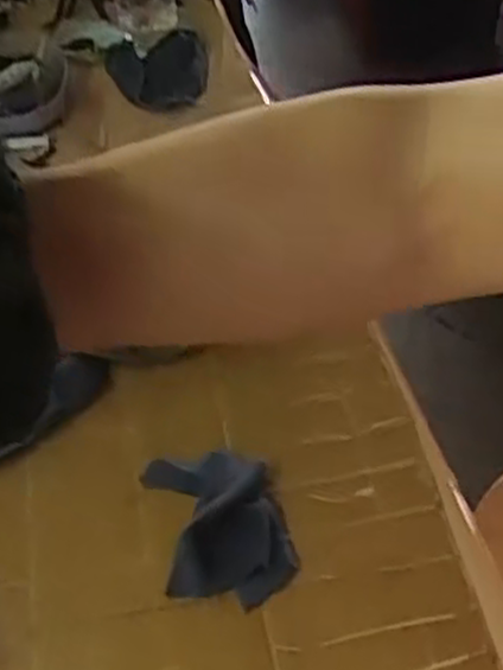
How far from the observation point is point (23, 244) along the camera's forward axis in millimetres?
282

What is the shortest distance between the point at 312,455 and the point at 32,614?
8.76 inches

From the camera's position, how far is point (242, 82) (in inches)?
40.23

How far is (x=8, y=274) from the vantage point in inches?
10.84

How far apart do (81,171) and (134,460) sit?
0.42 meters

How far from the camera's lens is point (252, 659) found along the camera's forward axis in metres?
0.55

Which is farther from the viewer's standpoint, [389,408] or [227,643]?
[389,408]

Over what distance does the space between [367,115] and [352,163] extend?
0.052 feet

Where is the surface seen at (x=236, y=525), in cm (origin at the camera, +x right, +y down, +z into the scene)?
(-1.0, 12.6, 59.5)

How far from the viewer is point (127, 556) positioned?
610 millimetres

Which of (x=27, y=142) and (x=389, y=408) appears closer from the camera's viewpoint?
(x=389, y=408)

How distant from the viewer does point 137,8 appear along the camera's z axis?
1.12 metres

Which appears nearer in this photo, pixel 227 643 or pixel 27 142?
pixel 227 643

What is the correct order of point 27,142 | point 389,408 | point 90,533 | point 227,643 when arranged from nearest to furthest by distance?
point 227,643, point 90,533, point 389,408, point 27,142

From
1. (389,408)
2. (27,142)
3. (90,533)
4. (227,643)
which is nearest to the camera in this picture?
(227,643)

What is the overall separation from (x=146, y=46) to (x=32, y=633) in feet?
2.32

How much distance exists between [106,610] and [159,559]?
0.164 feet

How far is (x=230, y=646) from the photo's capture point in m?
0.56

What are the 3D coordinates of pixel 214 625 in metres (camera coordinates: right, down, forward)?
(-0.025, 0.187, 0.573)

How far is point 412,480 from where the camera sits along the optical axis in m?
0.64

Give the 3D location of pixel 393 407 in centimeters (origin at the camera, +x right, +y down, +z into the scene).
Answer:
(10.9, 5.6, 69.8)

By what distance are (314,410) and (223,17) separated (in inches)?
26.66

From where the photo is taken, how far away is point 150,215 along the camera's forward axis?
0.31 m
